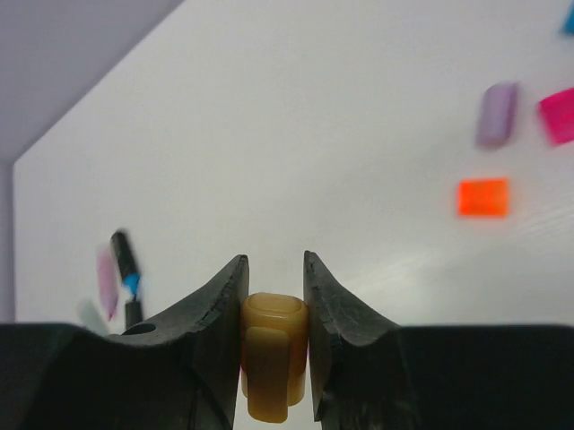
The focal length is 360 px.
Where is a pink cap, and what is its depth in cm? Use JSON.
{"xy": [557, 107], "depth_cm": 22.7}
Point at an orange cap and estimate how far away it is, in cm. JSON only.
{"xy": [482, 197], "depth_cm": 24.2}
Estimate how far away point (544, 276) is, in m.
0.23
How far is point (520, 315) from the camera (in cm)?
23.1
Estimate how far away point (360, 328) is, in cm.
7.4
